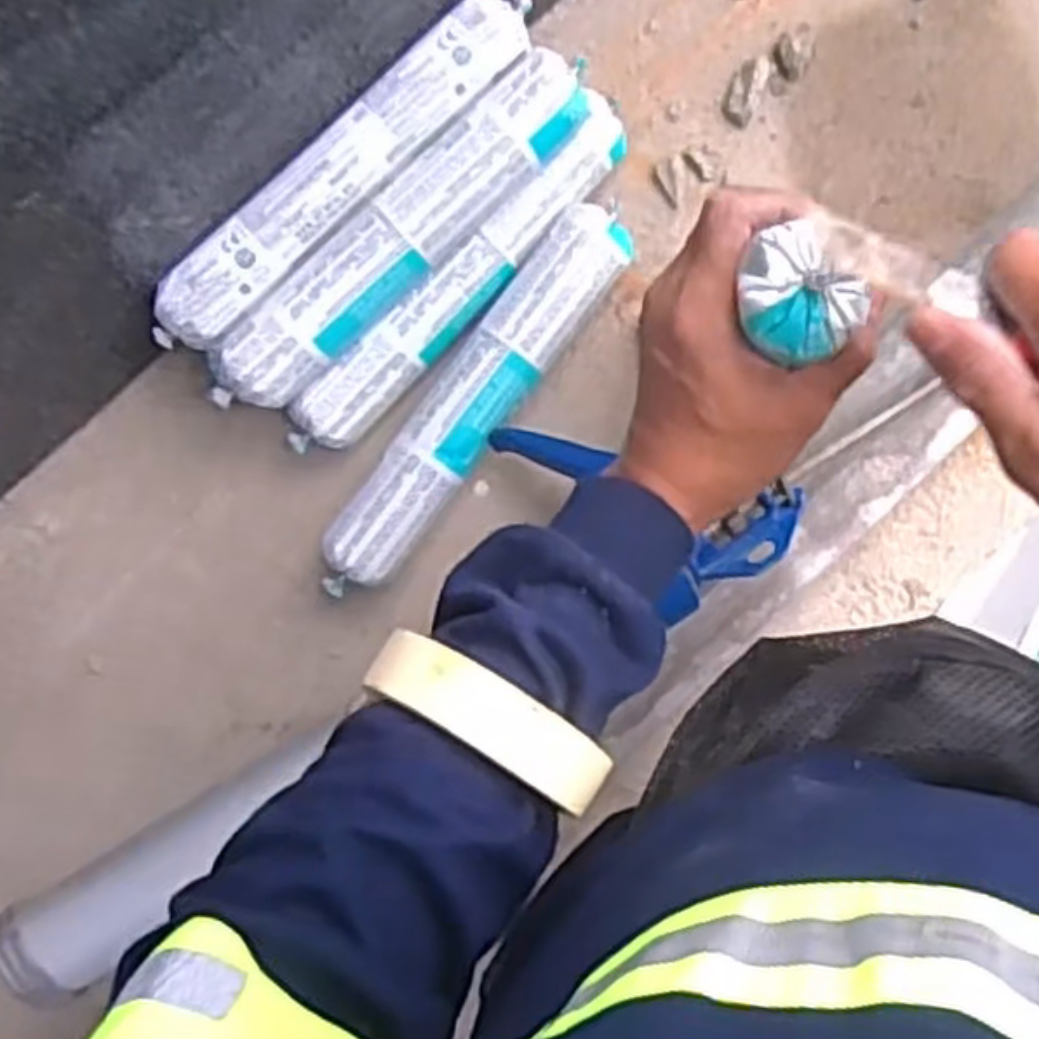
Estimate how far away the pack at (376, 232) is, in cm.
67.6
